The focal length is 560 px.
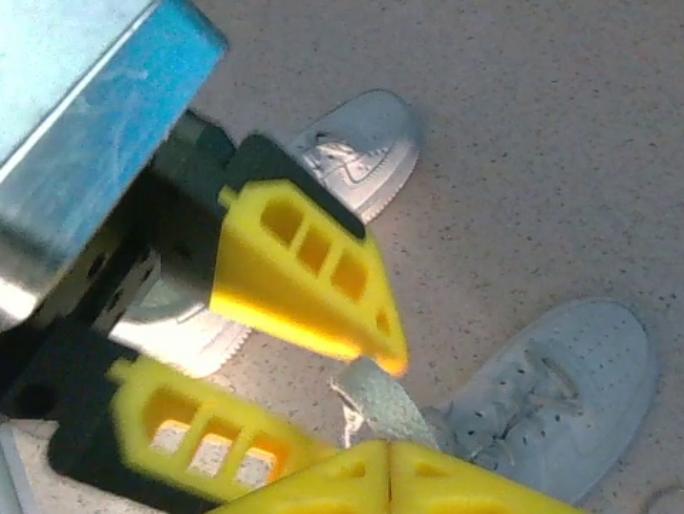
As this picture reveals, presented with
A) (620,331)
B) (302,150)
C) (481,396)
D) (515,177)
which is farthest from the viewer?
(515,177)

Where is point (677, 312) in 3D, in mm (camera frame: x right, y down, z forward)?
(238, 39, 376)

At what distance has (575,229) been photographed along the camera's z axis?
41.7 cm

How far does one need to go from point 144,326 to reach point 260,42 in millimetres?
343

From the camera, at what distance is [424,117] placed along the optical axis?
1.601ft

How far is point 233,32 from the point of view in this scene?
57.3 cm

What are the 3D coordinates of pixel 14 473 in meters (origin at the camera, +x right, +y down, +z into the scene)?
(-0.229, 0.152, 0.404)

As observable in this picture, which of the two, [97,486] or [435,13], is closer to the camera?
[97,486]

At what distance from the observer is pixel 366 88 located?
0.513m

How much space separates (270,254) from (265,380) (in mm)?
290

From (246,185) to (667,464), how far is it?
340 millimetres

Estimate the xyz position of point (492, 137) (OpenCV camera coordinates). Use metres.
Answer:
(0.129, -0.102, 0.467)

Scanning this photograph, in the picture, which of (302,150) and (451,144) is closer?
(302,150)

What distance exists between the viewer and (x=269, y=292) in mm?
147

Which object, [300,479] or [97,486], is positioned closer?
[300,479]

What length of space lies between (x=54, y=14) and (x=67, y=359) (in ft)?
0.231

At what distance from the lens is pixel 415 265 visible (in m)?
0.426

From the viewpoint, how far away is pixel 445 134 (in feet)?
1.563

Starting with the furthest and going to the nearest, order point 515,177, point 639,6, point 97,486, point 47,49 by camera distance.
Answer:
point 639,6 → point 515,177 → point 97,486 → point 47,49

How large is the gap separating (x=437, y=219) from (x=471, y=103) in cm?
12.2

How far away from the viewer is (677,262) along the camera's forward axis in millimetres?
392

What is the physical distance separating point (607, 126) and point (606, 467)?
0.280 metres

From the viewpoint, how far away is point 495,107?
480mm
